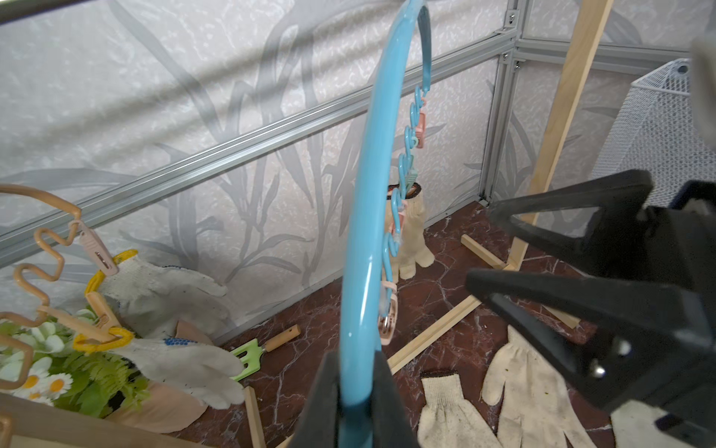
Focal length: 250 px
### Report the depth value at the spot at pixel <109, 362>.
Looks like 32.0 cm.

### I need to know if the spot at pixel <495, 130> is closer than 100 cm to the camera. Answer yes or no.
Yes.

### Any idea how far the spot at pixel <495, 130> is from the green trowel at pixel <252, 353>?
78.7 cm

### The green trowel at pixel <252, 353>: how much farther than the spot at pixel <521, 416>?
Depth difference is 15.8 cm.

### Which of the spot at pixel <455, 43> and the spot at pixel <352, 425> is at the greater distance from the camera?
The spot at pixel <455, 43> is further away.

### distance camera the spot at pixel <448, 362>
Its depth is about 48.4 cm.

